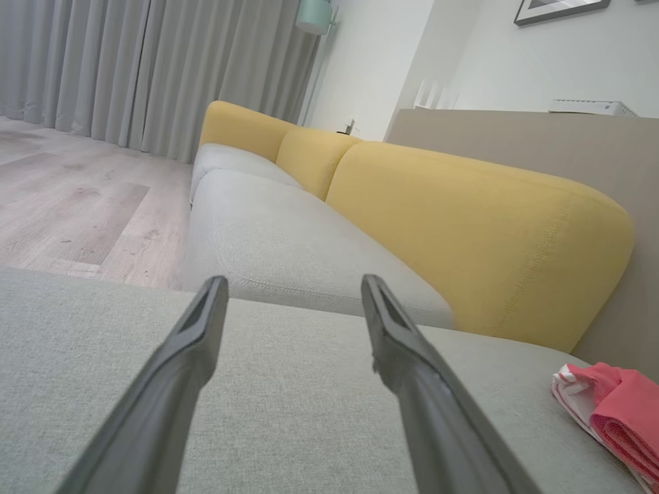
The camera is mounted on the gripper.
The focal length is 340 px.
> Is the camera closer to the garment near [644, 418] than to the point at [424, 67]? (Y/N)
Y
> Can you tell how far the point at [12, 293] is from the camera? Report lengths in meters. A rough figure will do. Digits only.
0.27
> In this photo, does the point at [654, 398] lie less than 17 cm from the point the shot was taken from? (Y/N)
N
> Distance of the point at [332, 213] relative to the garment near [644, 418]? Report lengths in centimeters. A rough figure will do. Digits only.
101
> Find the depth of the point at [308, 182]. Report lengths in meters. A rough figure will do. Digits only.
1.92
